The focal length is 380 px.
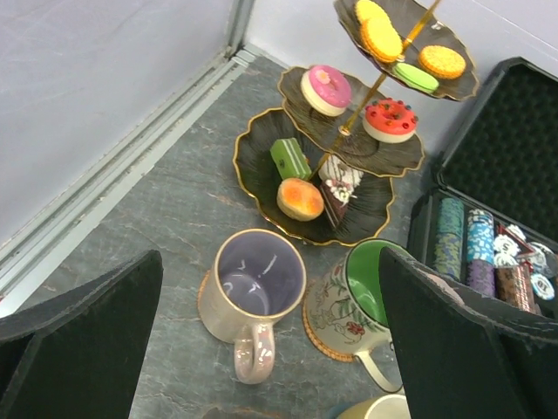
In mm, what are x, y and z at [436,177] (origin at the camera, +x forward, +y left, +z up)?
(592, -246, 50)

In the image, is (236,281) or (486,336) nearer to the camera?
(486,336)

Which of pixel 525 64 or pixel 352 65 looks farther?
pixel 352 65

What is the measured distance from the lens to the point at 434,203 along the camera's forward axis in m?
0.57

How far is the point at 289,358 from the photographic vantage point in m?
0.43

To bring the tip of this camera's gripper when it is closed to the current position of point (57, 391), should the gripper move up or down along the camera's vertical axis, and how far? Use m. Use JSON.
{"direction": "down", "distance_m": 0.018}

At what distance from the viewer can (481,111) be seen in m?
0.56

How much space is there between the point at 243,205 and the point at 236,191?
2.4 cm

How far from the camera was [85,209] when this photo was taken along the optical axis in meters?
0.47

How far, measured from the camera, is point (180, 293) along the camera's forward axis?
1.413 ft

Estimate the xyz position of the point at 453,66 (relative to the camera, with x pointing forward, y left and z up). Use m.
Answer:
(0.393, -0.182, 0.148)

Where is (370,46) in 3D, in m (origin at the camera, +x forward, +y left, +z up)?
(0.356, -0.086, 0.154)

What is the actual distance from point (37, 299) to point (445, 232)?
50.6 centimetres

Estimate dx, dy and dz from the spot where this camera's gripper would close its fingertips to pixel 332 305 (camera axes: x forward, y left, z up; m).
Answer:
(0.249, -0.060, -0.082)

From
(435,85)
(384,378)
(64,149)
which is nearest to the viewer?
(435,85)

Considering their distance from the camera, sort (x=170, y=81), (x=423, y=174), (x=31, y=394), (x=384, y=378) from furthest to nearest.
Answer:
(x=423, y=174)
(x=170, y=81)
(x=384, y=378)
(x=31, y=394)

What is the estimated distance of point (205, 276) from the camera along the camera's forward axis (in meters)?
0.44

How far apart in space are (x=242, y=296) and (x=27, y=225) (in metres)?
0.28

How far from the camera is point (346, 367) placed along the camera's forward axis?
448 millimetres

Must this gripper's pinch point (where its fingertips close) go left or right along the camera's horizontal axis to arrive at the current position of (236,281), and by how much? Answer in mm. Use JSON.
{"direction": "left", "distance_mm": 44}

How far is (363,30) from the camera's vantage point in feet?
1.20

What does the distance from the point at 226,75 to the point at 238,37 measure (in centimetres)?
10.6

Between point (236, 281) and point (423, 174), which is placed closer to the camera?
point (236, 281)

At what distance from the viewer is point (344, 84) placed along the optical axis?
485 mm

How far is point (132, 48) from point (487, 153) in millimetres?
536

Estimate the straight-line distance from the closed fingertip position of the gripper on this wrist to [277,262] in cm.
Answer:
23.6

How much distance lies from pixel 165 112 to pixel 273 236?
339mm
